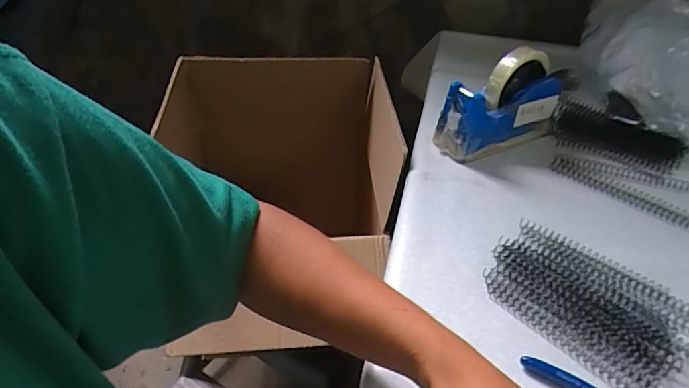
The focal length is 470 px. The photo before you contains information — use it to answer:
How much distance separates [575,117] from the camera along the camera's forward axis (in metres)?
0.687

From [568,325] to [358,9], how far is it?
0.840 m

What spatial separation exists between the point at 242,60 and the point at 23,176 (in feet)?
1.938

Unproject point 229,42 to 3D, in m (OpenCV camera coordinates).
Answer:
(-0.268, -0.352, 1.089)

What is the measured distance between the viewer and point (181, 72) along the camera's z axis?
74.6cm

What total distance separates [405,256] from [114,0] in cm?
101.7

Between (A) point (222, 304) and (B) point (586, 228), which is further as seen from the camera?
(B) point (586, 228)

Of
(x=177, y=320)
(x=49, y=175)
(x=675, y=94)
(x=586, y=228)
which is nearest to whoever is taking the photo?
(x=49, y=175)

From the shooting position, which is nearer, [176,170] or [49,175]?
[49,175]

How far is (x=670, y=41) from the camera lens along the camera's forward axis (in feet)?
1.816

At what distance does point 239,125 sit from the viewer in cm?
85.6

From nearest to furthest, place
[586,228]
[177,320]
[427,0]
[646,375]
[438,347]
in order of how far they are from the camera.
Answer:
[438,347]
[177,320]
[646,375]
[586,228]
[427,0]

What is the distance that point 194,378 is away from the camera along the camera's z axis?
100.5 cm

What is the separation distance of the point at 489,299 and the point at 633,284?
143 millimetres

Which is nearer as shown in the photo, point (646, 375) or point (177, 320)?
point (177, 320)

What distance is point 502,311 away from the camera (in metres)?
0.419

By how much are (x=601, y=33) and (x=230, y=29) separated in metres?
0.764

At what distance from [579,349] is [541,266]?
0.087 meters

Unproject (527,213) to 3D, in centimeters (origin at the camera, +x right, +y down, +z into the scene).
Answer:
(19.9, 2.2, 51.0)

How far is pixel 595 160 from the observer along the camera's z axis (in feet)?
1.941

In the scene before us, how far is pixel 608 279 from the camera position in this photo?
0.445 metres

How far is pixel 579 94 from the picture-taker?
0.718m

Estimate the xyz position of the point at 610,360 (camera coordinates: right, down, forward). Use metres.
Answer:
(0.216, 0.135, 0.381)
